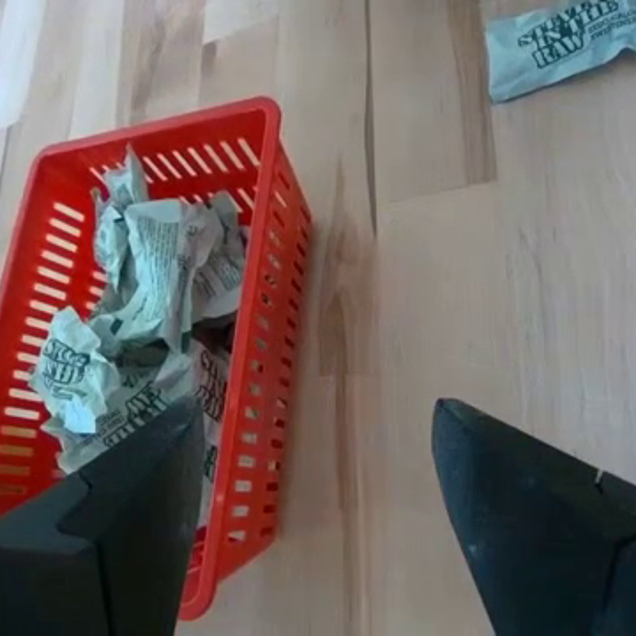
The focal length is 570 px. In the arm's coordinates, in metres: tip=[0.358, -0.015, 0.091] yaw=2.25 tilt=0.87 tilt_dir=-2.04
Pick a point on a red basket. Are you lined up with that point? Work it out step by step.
Red basket: pixel (211, 151)
Spot straight below the gripper: (420, 483)
Error right in the image: about -0.050 m
Error up in the image: about 0.111 m
Image right, in the arm's axes = (cos(yaw), sin(yaw)) = (cos(2.25), sin(2.25)) = (-0.628, 0.778)
Image up, in the arm's axes = (-sin(yaw), cos(yaw)) = (-0.778, -0.628)
Move = error right * image right + error up * image up = -0.050 * (-0.628, 0.778) + 0.111 * (-0.778, -0.628) = (-0.055, -0.109) m
Target = tip + move = (0.358, -0.015) + (-0.055, -0.109) = (0.303, -0.124) m
Length of the move = sqrt((-0.055)^2 + (-0.109)^2) = 0.122 m
Lined up (within 0.02 m)? 0.122 >= 0.02, so no
